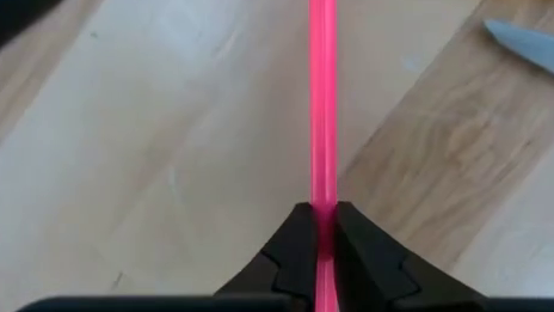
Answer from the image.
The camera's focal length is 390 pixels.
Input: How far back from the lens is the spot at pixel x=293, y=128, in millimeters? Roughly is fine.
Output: about 118mm
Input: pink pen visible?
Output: yes
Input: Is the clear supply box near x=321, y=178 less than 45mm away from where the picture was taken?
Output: no clear supply box visible
